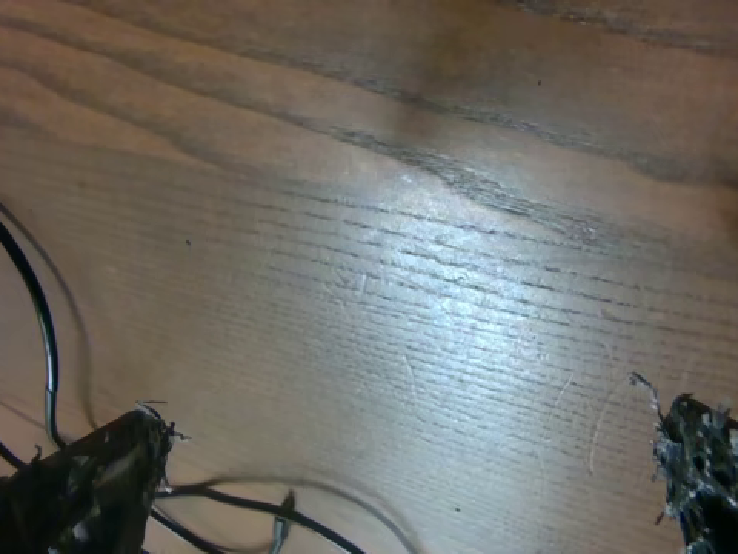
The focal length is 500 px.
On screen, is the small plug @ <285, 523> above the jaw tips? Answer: no
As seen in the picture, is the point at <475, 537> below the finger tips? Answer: yes
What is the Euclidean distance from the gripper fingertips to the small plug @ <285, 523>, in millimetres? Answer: 197
